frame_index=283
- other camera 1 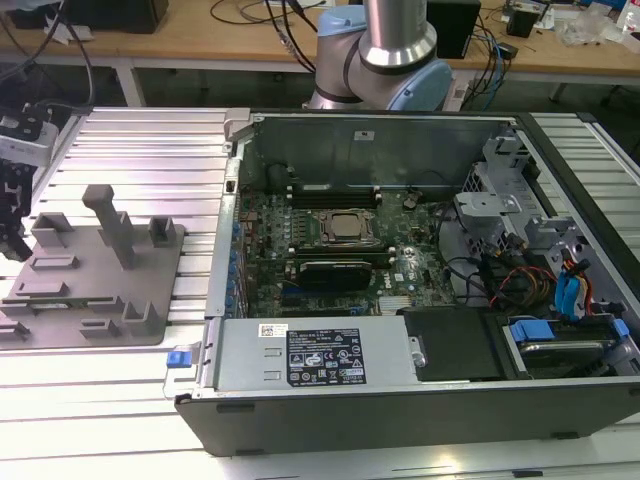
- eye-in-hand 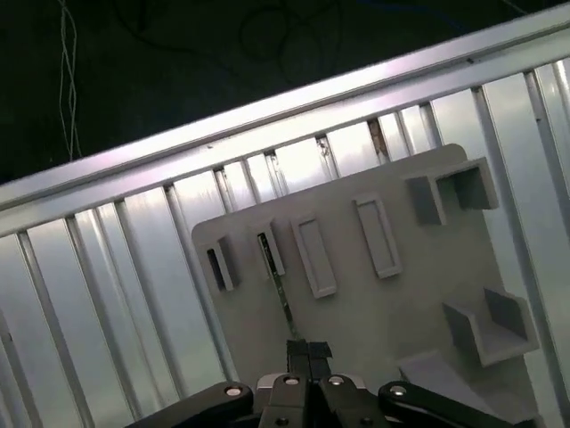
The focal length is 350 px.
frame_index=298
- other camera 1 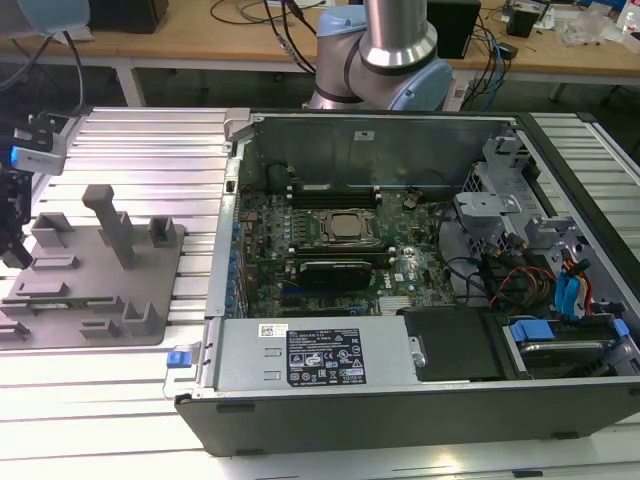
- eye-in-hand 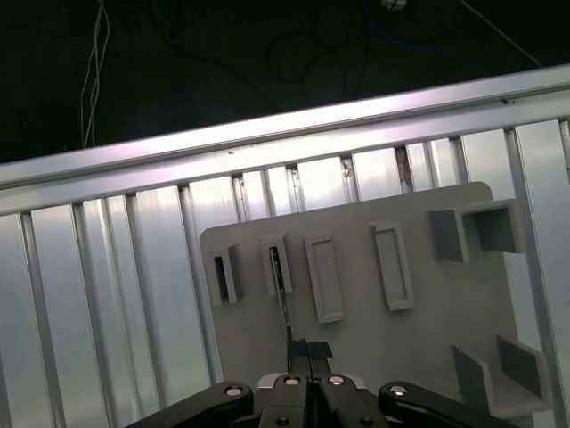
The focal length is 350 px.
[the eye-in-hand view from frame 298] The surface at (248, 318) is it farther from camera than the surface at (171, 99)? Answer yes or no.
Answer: No.
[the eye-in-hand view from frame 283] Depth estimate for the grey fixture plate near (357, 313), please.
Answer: ~25.9 cm.
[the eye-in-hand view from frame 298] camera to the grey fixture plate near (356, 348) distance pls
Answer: ~24.4 cm.
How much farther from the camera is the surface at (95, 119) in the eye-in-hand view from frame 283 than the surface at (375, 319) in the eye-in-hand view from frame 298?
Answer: 84.3 cm.
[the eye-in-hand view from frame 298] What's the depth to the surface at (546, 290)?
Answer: ~25.0 cm.
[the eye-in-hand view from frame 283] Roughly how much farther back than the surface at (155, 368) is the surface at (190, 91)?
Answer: ~80.5 cm.
